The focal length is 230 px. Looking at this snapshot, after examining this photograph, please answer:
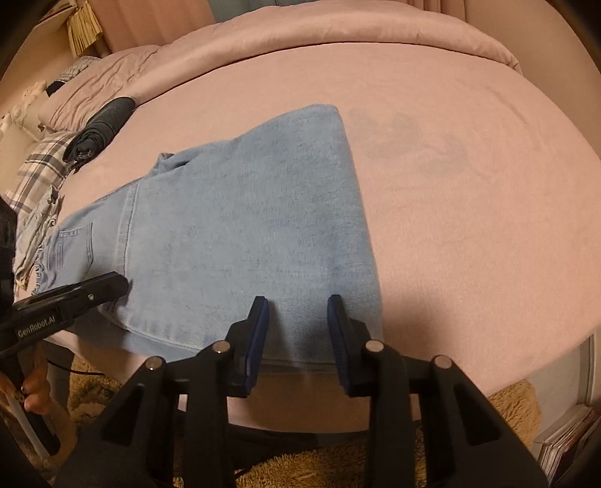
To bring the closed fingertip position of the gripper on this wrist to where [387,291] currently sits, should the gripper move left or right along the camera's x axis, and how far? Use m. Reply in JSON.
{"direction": "right", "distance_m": 0.054}

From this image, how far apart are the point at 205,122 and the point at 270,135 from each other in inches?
6.30

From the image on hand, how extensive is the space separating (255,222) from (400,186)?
0.387 ft

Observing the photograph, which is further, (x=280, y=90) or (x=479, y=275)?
(x=280, y=90)

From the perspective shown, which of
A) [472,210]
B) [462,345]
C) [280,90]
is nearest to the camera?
[462,345]

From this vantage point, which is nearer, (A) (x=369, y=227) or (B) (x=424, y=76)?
(A) (x=369, y=227)

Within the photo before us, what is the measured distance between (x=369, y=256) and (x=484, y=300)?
0.296 ft

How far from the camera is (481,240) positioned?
131mm

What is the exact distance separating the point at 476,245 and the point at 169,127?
45.1 centimetres

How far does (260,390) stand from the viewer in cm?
12.2

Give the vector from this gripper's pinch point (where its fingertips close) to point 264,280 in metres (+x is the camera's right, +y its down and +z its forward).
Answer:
(-0.024, -0.013, 0.021)

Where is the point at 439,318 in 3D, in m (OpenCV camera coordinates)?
(0.087, 0.045, 0.119)

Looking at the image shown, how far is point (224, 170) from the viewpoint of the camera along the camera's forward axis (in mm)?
196

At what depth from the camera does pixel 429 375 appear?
0.07 m

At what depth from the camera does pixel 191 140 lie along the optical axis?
265 millimetres

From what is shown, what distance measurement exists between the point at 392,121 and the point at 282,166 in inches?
5.32

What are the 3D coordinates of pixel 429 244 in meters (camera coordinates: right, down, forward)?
(0.090, -0.001, 0.140)

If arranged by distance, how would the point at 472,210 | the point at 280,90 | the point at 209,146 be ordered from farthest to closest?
the point at 280,90, the point at 209,146, the point at 472,210

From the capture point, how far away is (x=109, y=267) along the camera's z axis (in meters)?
0.18

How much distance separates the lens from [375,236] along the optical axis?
152mm

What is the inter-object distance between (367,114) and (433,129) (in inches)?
2.97

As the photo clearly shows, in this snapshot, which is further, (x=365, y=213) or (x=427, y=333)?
(x=365, y=213)

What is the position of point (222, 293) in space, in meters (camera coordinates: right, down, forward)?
(-0.054, 0.033, 0.152)

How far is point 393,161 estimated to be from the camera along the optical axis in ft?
0.59

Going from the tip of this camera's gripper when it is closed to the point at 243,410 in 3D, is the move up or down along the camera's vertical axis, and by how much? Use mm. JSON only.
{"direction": "down", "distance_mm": 69}

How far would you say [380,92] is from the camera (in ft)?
0.79

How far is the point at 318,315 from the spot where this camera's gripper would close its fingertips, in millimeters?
13
